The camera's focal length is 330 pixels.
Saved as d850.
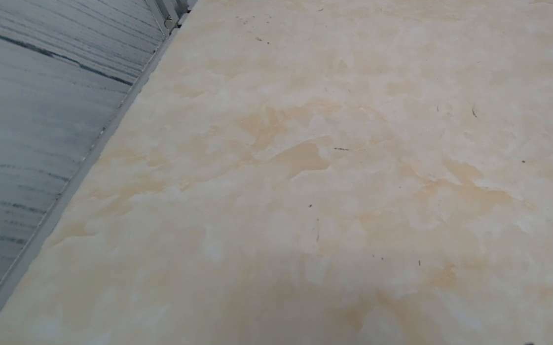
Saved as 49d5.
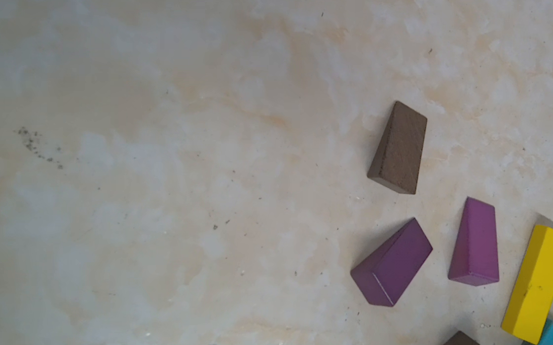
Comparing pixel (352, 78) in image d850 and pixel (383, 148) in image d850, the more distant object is pixel (352, 78) in image d850.
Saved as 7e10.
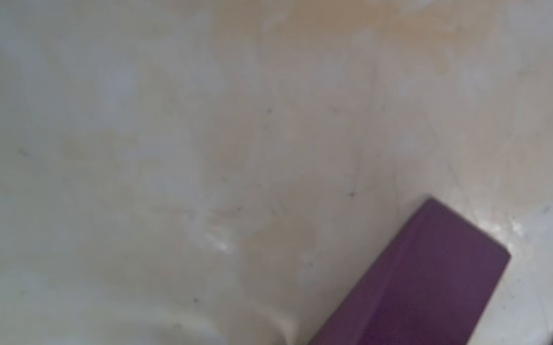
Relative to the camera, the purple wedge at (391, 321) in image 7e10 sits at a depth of 7.1 cm.
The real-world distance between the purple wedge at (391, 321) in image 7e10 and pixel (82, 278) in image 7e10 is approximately 7.1 cm.
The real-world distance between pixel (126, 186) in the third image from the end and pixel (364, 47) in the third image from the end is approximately 21.8 cm.
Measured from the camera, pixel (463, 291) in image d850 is 15.8 cm away.
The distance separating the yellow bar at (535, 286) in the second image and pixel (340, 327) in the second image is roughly 16.4 cm.
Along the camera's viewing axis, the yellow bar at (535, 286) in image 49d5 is 22.9 cm out.
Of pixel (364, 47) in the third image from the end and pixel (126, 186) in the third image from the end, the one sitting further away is pixel (364, 47) in the third image from the end.
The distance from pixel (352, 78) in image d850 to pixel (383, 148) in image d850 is 7.8 cm.
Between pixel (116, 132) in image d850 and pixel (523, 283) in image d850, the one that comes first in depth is pixel (523, 283) in image d850.
